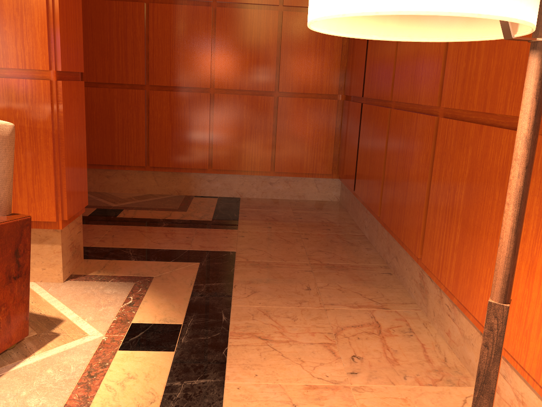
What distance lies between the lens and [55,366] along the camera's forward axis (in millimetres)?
1899

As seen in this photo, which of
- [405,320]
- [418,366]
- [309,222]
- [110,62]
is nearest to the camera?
[418,366]

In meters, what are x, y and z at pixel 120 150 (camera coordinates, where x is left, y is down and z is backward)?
(1.49, -0.34, -4.66)

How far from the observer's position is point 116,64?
448cm

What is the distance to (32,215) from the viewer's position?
2.54 m

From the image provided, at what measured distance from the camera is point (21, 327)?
199 cm

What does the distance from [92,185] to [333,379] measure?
11.9ft

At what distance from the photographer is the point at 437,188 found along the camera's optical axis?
2.29 m

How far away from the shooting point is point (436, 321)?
236 centimetres

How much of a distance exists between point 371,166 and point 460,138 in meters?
1.46

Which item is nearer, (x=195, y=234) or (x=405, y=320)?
(x=405, y=320)

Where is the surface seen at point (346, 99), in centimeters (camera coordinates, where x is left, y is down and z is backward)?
(-74, -83, -462)

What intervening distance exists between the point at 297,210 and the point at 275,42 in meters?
1.63

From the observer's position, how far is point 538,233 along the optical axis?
58.6 inches

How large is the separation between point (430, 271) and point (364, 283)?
1.97 ft

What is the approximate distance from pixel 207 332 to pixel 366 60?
2.70 m

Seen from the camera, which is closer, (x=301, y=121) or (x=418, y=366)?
(x=418, y=366)

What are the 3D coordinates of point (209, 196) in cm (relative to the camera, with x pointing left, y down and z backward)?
(63, 12, -484)

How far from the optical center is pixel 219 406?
1.72 metres

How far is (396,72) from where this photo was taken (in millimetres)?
3000

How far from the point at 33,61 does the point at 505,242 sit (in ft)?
7.78

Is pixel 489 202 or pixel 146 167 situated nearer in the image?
pixel 489 202

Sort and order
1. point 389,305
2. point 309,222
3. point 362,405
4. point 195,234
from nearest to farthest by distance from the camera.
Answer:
point 362,405
point 389,305
point 195,234
point 309,222
